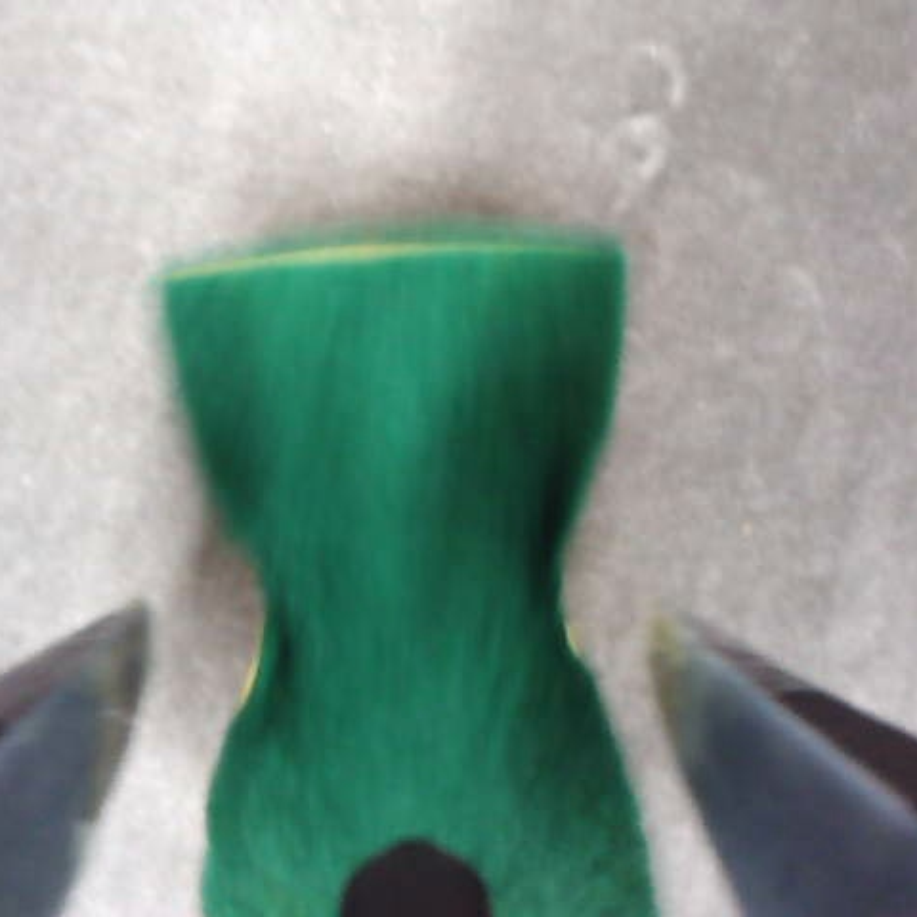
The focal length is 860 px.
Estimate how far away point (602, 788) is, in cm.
12.4
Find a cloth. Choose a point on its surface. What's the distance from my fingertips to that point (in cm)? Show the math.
Where the fingertips would meet: pixel (400, 622), depth ≈ 13.4 cm
Cloth: pixel (405, 610), depth ≈ 11.9 cm
Ahead = object depth − fingertip depth = 11.9 − 13.4 = -1.5 cm
Right of the fingertips ≈ 0.1 cm
Down from the fingertips ≈ -0.5 cm
Distance = √(ahead² + right² + down²) = √((-1.5)² + 0.1² + (-0.5)²) = 1.6 cm
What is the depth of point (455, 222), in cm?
15.2
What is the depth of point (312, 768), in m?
0.121
